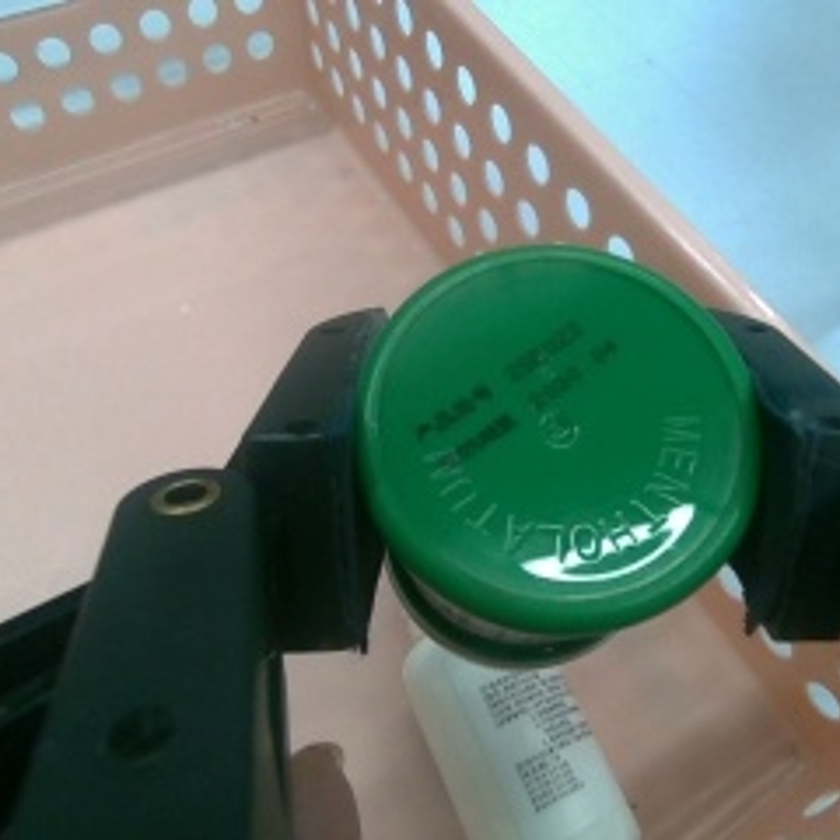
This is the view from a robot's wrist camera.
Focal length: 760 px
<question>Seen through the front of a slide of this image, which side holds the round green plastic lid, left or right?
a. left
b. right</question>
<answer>b</answer>
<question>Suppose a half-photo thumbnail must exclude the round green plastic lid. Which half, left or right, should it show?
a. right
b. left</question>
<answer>b</answer>
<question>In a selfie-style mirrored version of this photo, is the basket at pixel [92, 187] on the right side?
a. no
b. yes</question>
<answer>b</answer>
